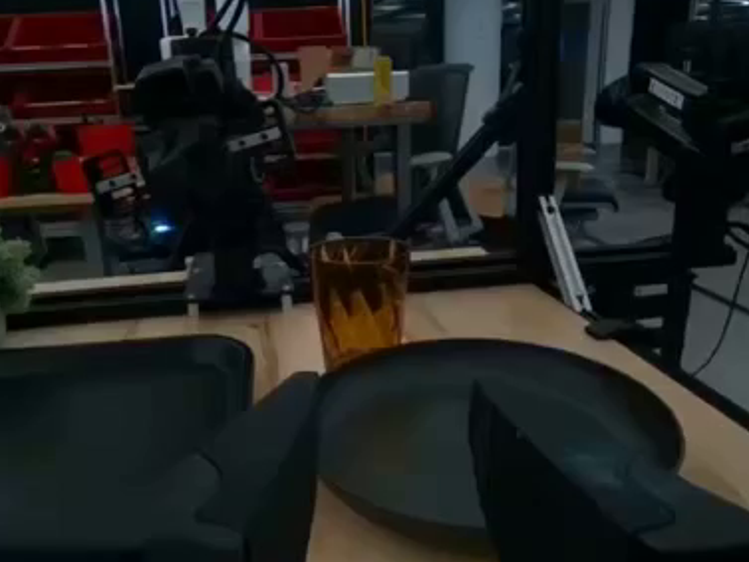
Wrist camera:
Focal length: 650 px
<question>Give the distance from the end effector fingertips to the cup at (356, 322).</question>
<answer>426 millimetres</answer>
